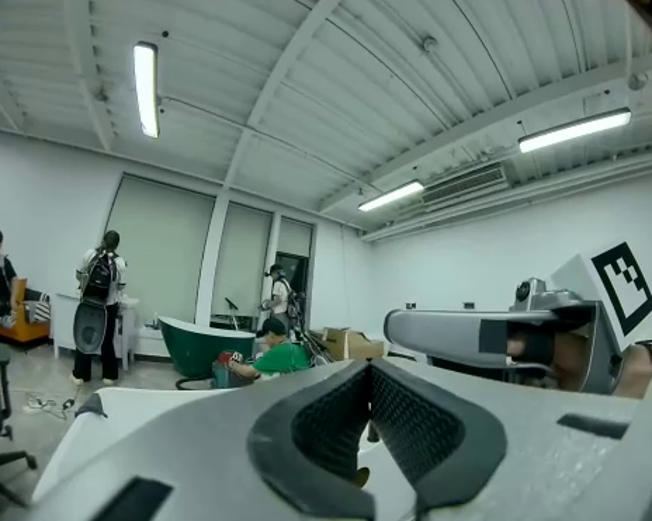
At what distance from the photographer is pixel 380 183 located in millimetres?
2845

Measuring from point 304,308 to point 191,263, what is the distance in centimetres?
203.7

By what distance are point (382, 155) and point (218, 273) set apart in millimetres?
3048

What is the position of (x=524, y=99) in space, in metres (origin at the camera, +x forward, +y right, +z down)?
(1.092, 1.722, -1.491)

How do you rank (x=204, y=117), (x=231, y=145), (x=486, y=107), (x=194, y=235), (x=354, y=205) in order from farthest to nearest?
(x=354, y=205), (x=194, y=235), (x=231, y=145), (x=204, y=117), (x=486, y=107)

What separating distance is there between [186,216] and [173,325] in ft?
5.614

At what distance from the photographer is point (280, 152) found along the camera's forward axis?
2.664 meters

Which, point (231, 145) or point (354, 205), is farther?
point (354, 205)

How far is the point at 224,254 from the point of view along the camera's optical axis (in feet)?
11.264

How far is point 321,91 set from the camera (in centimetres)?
169.1

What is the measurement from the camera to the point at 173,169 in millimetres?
2765

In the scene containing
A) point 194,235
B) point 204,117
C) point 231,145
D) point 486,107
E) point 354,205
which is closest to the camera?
point 486,107

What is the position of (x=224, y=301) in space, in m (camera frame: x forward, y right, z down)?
(3.359, -1.665, 0.658)

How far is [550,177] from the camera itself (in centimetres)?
169.5

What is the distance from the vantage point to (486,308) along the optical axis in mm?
2580

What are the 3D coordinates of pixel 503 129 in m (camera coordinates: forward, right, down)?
(1.577, 1.883, -1.457)

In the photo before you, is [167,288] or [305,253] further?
[305,253]

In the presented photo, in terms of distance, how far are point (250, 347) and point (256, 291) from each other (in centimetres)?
108.8

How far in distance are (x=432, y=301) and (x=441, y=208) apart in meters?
1.630

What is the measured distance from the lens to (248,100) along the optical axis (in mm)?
1830

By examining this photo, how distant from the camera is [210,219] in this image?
10.881ft

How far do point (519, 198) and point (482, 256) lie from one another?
105.6 cm
